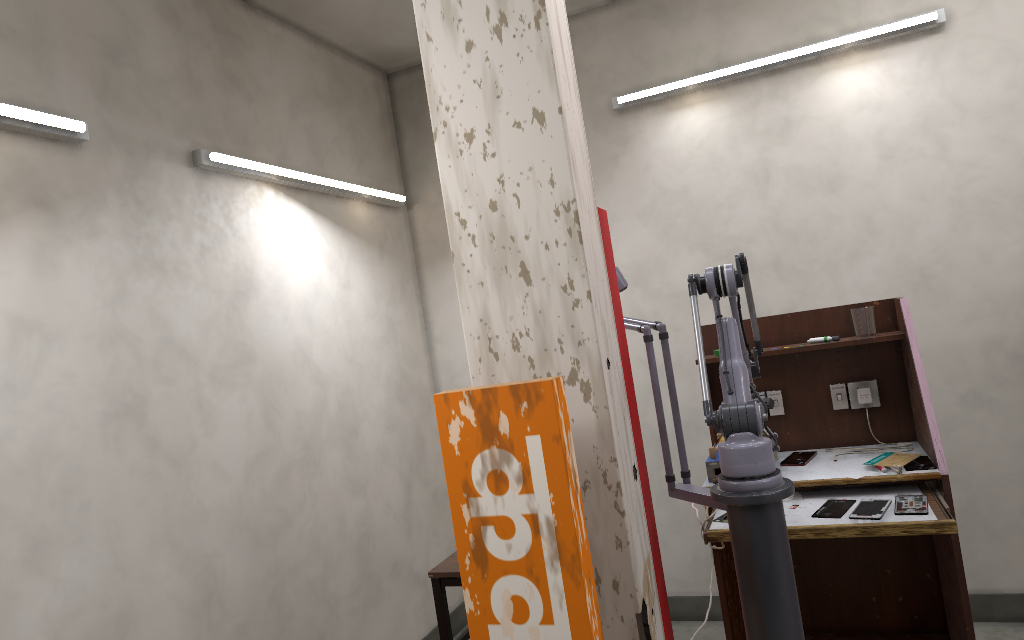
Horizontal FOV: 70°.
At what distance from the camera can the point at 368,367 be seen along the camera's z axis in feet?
9.73

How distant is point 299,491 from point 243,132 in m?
1.23

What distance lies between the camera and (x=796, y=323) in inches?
94.91

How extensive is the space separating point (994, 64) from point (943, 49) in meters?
0.17

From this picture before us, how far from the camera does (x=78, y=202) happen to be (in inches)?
73.52

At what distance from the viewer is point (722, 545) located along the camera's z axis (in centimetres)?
203.1

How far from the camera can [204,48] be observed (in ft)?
7.78

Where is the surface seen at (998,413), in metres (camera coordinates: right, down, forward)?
(1.738, 0.334, 2.613)

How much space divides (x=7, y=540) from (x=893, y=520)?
6.560 feet

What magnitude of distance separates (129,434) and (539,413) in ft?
3.90

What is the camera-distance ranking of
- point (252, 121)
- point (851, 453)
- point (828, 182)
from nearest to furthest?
point (851, 453) < point (252, 121) < point (828, 182)

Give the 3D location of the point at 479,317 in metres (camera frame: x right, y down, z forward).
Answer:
(-0.071, -0.005, 1.588)

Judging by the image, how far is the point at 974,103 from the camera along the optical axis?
2602mm

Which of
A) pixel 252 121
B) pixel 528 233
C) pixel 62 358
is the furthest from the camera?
pixel 252 121

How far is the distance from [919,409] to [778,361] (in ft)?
1.47

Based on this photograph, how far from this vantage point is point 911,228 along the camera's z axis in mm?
2690

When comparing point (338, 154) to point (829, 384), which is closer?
point (829, 384)

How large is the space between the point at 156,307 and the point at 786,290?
7.289 ft

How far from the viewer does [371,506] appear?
2842 millimetres

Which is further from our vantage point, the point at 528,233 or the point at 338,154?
the point at 338,154

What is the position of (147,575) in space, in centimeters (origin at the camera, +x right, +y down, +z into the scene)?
(-94.2, 66.0, 189.0)

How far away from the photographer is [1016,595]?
2.60 meters
